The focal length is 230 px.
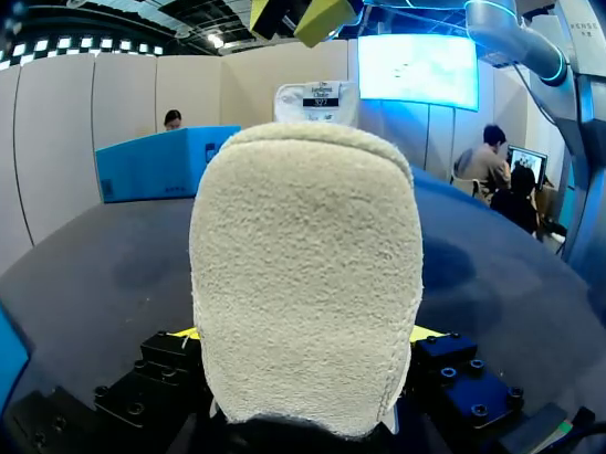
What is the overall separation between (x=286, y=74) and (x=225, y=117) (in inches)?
35.35

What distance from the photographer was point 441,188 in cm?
52.9

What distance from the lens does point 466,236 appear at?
0.274 meters

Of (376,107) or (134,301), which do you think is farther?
(376,107)

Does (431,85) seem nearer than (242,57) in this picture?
Yes

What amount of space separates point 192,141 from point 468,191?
6.362 ft

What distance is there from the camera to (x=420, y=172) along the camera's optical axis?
2.305 ft

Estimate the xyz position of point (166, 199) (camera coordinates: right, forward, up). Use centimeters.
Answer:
(-29.1, 43.7, 6.0)

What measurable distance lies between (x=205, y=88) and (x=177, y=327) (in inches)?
113.17

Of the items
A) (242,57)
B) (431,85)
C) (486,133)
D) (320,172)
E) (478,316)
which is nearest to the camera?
(320,172)

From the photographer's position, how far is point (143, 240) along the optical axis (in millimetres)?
266

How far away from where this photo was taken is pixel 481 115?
1507 mm

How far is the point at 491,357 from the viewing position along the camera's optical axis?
0.102 m

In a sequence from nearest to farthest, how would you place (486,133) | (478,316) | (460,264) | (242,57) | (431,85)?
(478,316)
(460,264)
(431,85)
(486,133)
(242,57)

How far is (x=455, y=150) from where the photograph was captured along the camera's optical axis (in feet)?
5.686

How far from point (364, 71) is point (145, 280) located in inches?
87.32

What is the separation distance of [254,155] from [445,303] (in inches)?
7.37

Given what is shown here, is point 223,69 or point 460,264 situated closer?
point 460,264

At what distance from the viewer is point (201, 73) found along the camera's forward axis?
6.888 feet

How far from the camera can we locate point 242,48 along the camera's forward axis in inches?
150.52

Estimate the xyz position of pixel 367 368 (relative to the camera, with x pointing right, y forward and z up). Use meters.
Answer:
(0.016, 0.048, -0.035)

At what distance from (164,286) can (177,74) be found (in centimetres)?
276.6

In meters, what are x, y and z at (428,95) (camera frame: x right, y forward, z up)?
(0.980, 1.442, 1.051)
